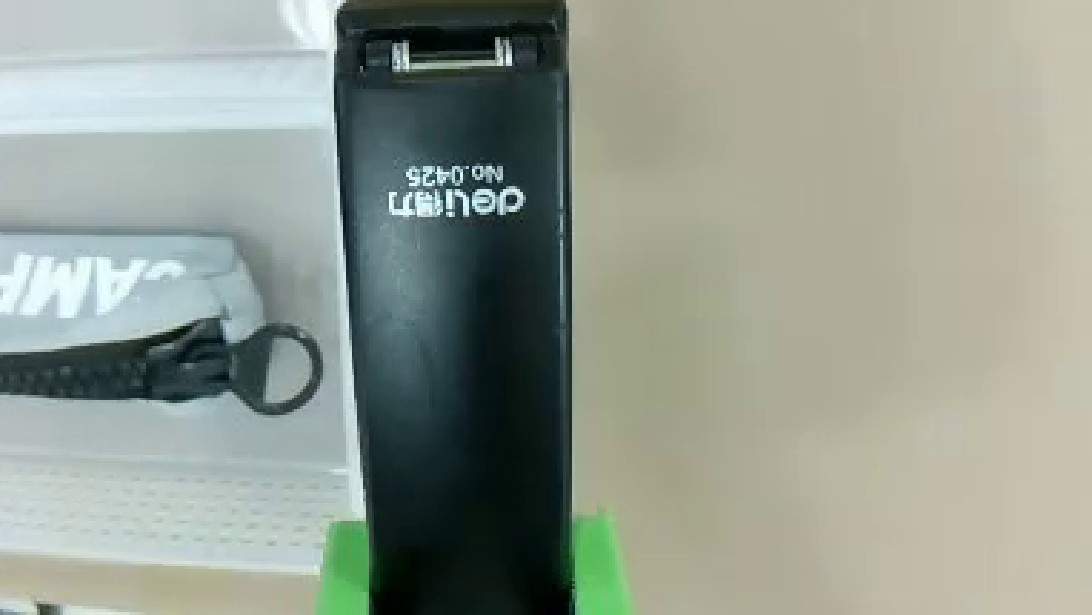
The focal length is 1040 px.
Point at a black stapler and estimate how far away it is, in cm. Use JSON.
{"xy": [458, 370], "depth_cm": 13.2}
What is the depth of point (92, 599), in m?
0.567
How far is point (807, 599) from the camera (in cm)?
54.2
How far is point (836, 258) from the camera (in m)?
0.477
